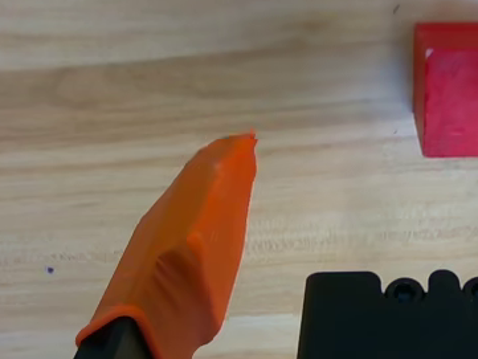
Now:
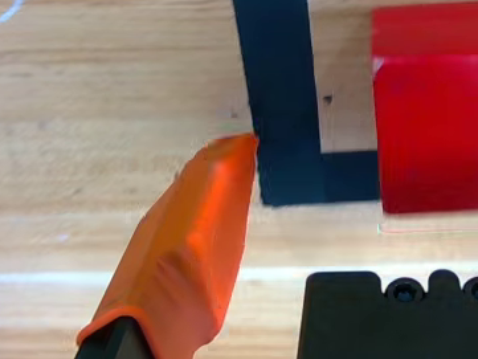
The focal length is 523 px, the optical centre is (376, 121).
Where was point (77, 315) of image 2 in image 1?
out of view
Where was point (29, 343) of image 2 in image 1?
out of view
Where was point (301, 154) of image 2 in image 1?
out of view
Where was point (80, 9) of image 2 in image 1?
out of view
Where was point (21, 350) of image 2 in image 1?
out of view
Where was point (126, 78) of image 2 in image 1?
out of view
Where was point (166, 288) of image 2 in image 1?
on the gripper
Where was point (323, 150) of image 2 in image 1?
out of view
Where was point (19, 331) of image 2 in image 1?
out of view
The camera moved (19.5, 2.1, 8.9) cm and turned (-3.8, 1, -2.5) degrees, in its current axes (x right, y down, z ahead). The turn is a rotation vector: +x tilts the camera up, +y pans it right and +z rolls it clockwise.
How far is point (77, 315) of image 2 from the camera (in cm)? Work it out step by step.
Same point in image 1: out of view, so can't triangulate
Depth by eye: about 19.4 cm
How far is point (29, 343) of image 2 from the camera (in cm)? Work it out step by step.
Same point in image 1: out of view, so can't triangulate
Depth by eye: about 20.1 cm
